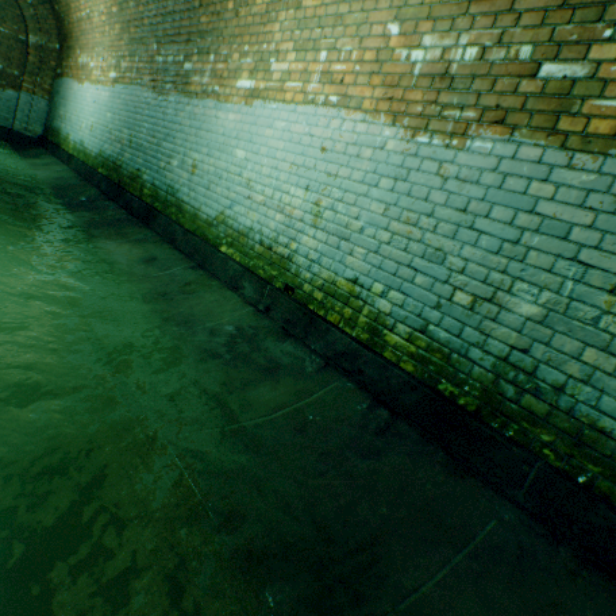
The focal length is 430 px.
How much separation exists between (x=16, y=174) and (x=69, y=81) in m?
4.19

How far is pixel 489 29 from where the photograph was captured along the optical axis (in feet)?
8.89

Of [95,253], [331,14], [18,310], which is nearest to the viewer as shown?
[18,310]

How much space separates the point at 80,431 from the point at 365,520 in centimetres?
153

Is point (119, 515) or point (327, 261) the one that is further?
point (327, 261)

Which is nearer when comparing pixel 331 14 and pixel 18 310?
pixel 18 310

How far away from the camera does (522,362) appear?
245cm

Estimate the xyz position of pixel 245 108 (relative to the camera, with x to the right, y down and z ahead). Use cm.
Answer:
(-70, -222, 473)

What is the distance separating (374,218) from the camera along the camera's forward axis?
3290 millimetres

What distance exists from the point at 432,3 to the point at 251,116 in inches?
86.5

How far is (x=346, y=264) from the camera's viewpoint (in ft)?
11.3

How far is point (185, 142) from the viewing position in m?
5.70

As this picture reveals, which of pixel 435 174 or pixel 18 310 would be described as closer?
pixel 435 174

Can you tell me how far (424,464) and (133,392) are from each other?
1.75m

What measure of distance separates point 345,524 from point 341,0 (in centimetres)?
399

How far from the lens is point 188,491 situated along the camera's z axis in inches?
80.3

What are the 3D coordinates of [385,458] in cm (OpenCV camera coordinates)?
(44, 86, 250)

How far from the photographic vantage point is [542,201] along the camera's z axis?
8.01 feet

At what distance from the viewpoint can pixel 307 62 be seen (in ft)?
13.1

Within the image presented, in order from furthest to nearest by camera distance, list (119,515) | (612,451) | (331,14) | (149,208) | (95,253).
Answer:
(149,208) → (95,253) → (331,14) → (612,451) → (119,515)

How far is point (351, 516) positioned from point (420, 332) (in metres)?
1.27

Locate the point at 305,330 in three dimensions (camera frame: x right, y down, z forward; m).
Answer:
(-0.02, 0.18, 3.55)

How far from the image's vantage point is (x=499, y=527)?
7.00 feet
